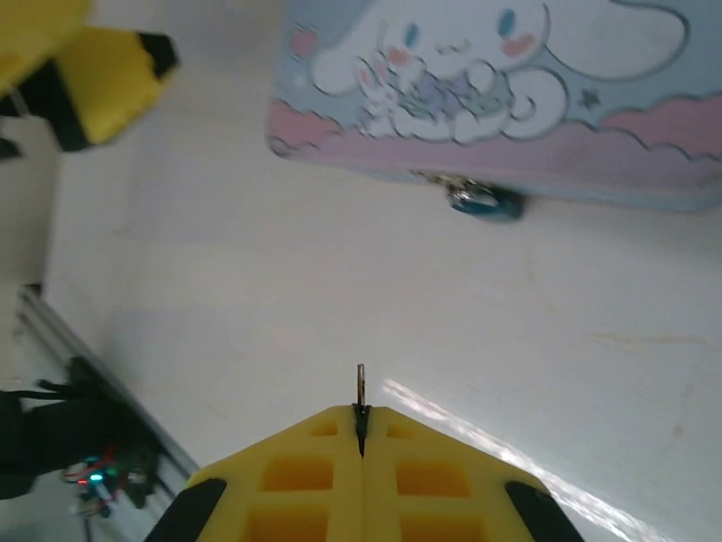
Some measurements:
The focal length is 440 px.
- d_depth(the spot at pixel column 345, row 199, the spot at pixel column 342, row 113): 0.094 metres
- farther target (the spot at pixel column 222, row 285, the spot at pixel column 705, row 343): The spot at pixel column 222, row 285
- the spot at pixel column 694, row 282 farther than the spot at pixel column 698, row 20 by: 0.058 metres
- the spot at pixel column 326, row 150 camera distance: 0.179 metres
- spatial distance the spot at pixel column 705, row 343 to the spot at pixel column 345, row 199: 0.187 metres
